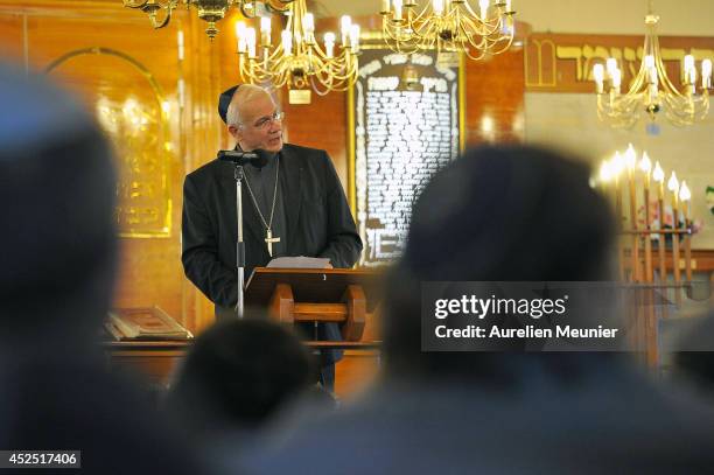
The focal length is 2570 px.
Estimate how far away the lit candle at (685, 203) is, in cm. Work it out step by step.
Edges: (685, 180), (684, 221)
True size ≈ 26.7 cm
Apparent size = √((685 - 684)² + (221 - 180)²) = 41 px
Depth = focal length · true size / apparent size = 2570 · 26.7 / 41 = 1673.6 cm
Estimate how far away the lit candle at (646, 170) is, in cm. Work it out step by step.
Edges: (645, 151), (645, 189)
True size ≈ 22.3 cm
Apparent size = 189 - 151 = 38 px
Depth = focal length · true size / apparent size = 2570 · 22.3 / 38 = 1508.2 cm
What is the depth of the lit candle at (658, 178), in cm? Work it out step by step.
Edges: (659, 161), (659, 199)
True size ≈ 22.4 cm
Apparent size = 199 - 161 = 38 px
Depth = focal length · true size / apparent size = 2570 · 22.4 / 38 = 1514.9 cm
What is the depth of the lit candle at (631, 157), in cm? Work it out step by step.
Edges: (630, 143), (631, 170)
True size ≈ 15.1 cm
Apparent size = √((631 - 630)² + (170 - 143)²) = 27 px
Depth = focal length · true size / apparent size = 2570 · 15.1 / 27 = 1437.3 cm
